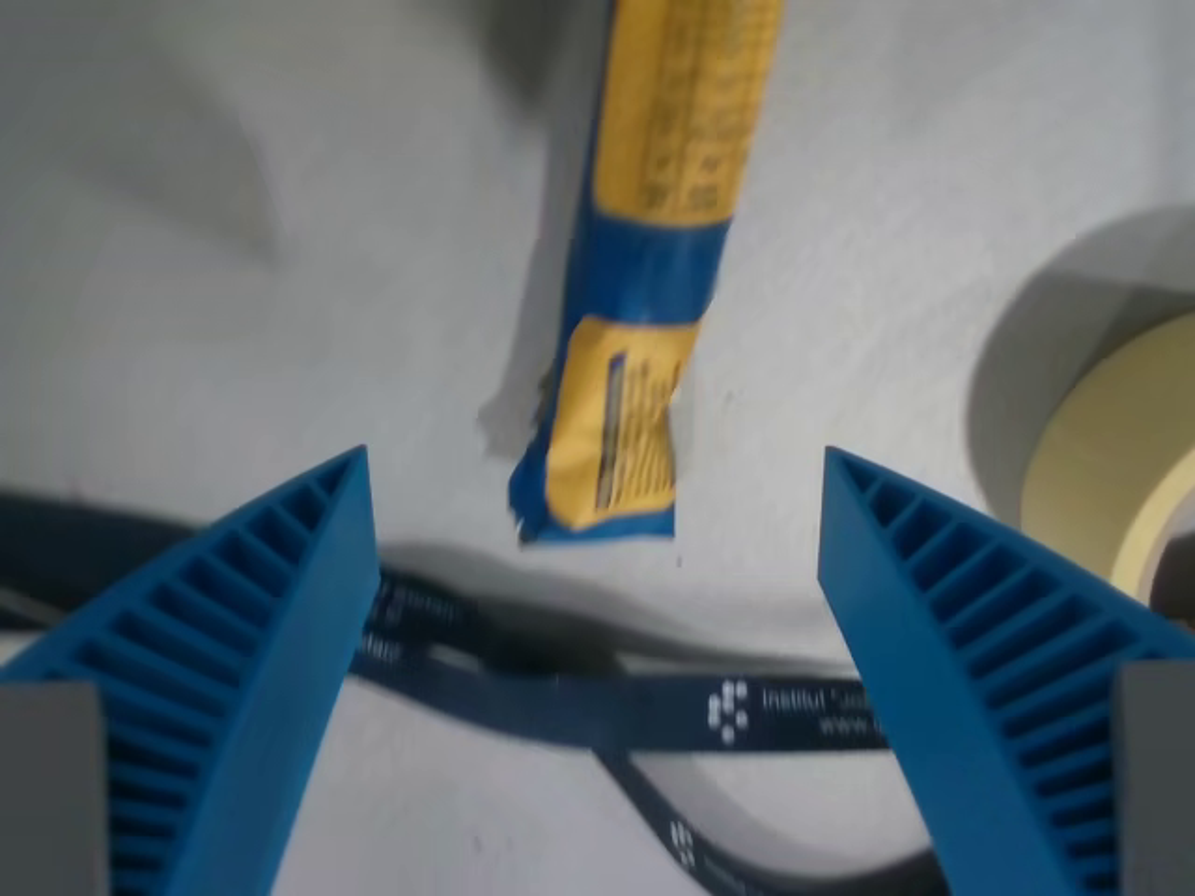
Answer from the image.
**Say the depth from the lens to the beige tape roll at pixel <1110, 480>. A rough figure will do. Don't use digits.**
Twenty-five centimetres

